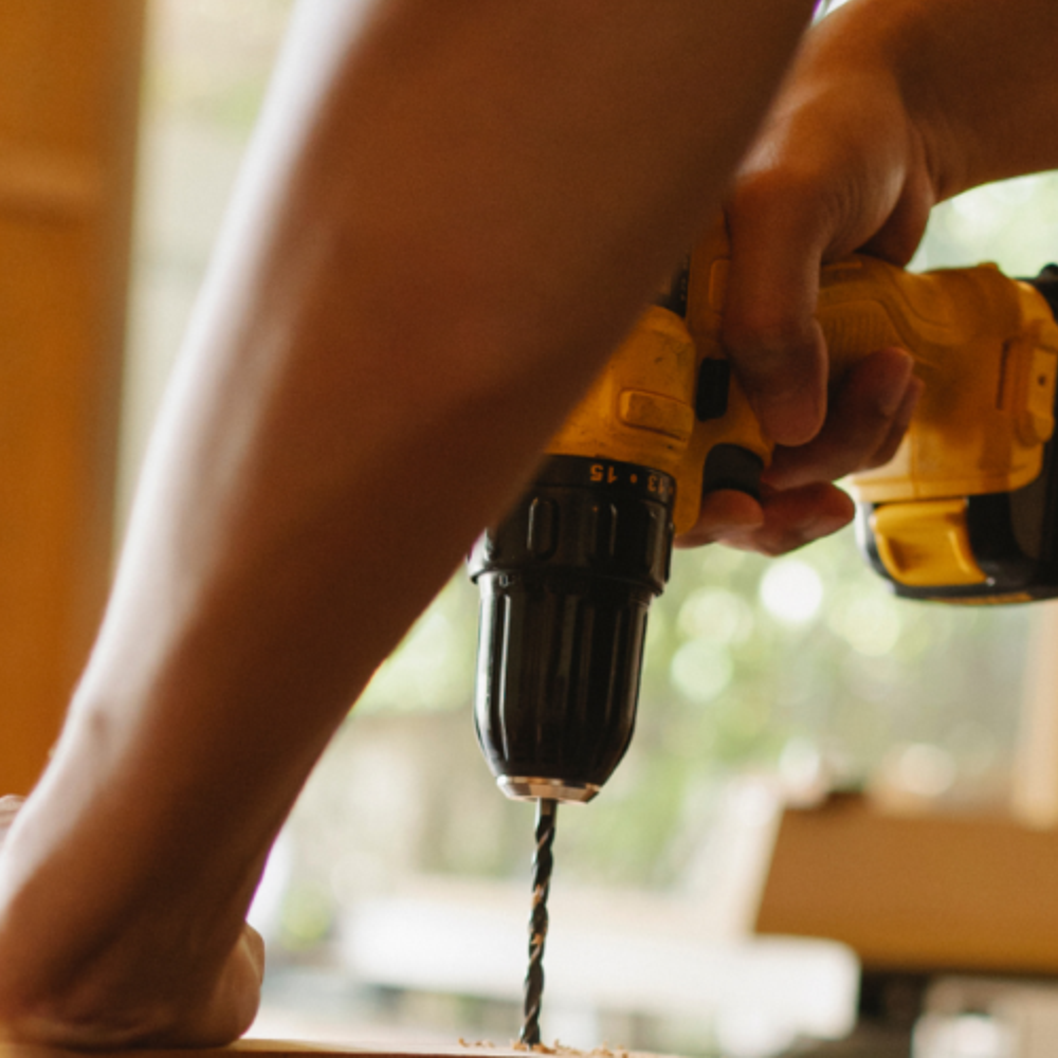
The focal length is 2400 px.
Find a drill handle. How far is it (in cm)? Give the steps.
Position in the image: (946, 345)
Edge pixels: (697, 384), (1056, 371)
Apparent size = √((1056 − 697)² + (384 − 371)²) = 359 px
True size ≈ 10.6 cm
Distance from the camera = focal length × true size / apparent size = 2400 × 10.6 / 359 = 70.9 cm
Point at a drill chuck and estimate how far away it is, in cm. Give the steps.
Position in the image: (568, 625)
Edge pixels: (534, 798), (602, 460)
Apparent size = √((602 − 534)² + (798 − 460)²) = 345 px
True size ≈ 8.1 cm
Distance from the camera = focal length × true size / apparent size = 2400 × 8.1 / 345 = 56.3 cm
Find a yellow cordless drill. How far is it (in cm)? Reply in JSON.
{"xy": [705, 436], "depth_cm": 62.8}
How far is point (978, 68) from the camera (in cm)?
66.1
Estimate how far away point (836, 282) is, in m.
0.660
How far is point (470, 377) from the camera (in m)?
0.407
